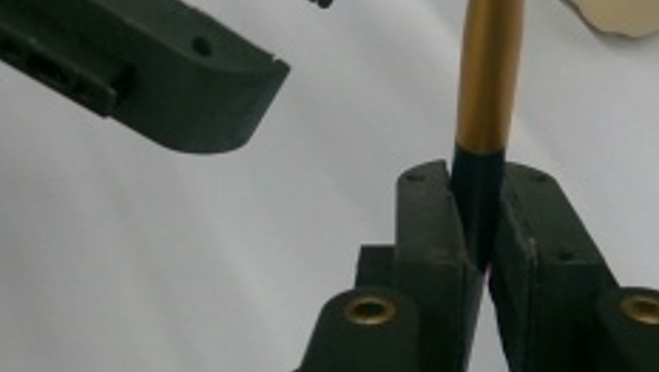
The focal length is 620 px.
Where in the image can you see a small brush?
(487, 49)

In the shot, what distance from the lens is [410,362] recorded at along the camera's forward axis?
0.062m

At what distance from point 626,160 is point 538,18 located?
0.240 ft

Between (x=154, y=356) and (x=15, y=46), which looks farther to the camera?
(x=154, y=356)

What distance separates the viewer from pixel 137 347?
216 mm

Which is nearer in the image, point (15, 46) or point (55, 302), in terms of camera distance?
point (15, 46)

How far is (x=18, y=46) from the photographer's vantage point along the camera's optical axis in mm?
92

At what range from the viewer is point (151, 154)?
24.4 cm

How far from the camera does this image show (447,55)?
0.250 m

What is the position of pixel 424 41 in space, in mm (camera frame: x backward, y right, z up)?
(-254, 40, 61)

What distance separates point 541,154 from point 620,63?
0.184 ft

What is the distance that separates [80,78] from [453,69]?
183 mm

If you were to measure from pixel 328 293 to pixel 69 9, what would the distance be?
14.8 cm

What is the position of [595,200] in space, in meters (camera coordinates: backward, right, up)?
(-0.217, 0.099, -0.005)

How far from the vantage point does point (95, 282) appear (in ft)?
0.742

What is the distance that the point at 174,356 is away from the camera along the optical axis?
0.213m

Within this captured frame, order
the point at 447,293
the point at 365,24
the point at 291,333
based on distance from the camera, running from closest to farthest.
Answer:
the point at 447,293 → the point at 291,333 → the point at 365,24

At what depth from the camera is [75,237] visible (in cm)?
23.4
